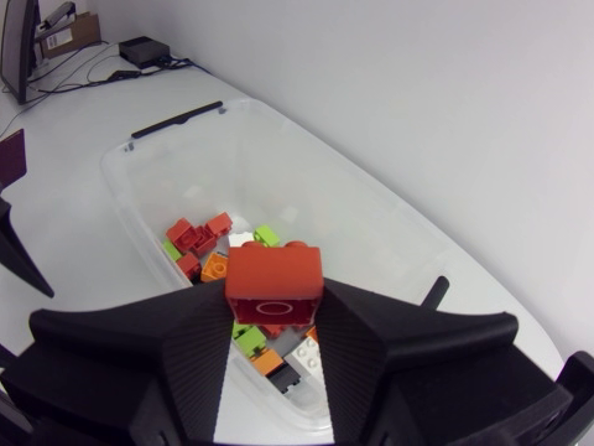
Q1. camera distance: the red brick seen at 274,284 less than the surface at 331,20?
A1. yes

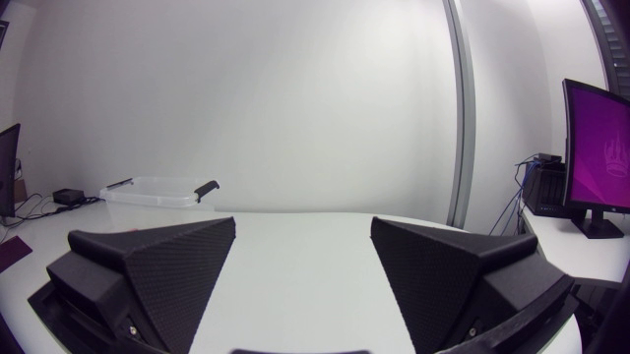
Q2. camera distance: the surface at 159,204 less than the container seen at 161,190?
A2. yes

